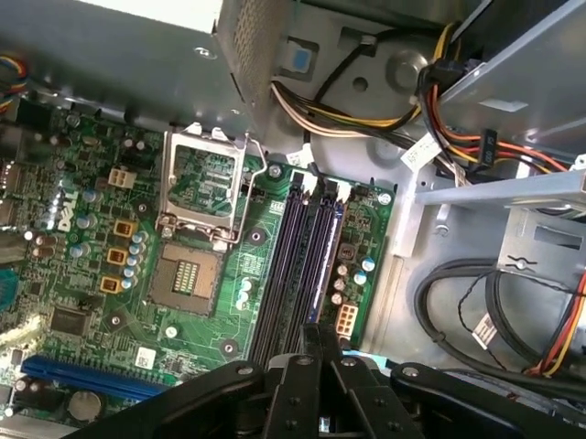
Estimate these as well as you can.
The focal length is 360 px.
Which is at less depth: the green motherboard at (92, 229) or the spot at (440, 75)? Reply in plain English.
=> Between the green motherboard at (92, 229) and the spot at (440, 75), the one that comes first in depth is the spot at (440, 75).
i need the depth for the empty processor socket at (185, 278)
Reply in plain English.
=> Measured from the camera, the empty processor socket at (185, 278) is 23.3 cm away.
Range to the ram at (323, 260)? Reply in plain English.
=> The scene depth at the ram at (323, 260) is 20.9 cm.
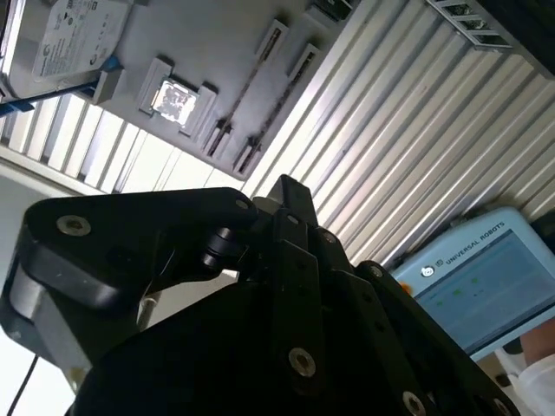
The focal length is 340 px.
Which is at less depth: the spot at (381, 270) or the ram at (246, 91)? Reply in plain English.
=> Between the spot at (381, 270) and the ram at (246, 91), the one that comes first in depth is the spot at (381, 270).
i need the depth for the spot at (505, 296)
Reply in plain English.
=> Measured from the camera, the spot at (505, 296) is 45.3 cm away.
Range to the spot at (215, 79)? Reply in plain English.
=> The scene depth at the spot at (215, 79) is 33.1 cm.
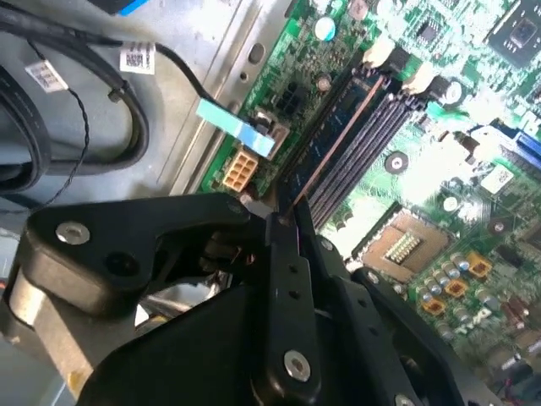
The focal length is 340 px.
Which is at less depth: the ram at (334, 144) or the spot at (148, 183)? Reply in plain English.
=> Between the ram at (334, 144) and the spot at (148, 183), the one that comes first in depth is the ram at (334, 144).
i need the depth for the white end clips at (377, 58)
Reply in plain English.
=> Measured from the camera, the white end clips at (377, 58) are 12.9 cm away.
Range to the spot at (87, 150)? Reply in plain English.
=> The scene depth at the spot at (87, 150) is 17.6 cm.
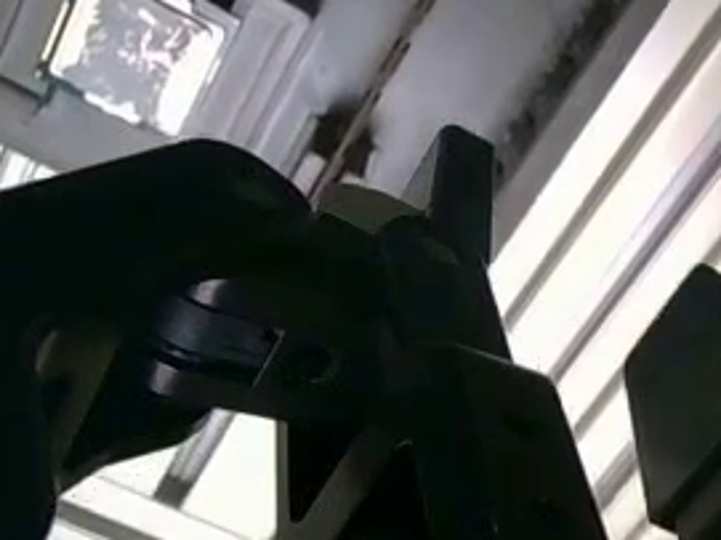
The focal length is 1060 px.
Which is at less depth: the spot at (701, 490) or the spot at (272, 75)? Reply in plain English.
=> Between the spot at (701, 490) and the spot at (272, 75), the one that comes first in depth is the spot at (701, 490).
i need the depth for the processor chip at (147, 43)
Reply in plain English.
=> Measured from the camera, the processor chip at (147, 43) is 25.7 cm away.
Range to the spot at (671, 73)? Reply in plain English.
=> The scene depth at the spot at (671, 73) is 26.6 cm.
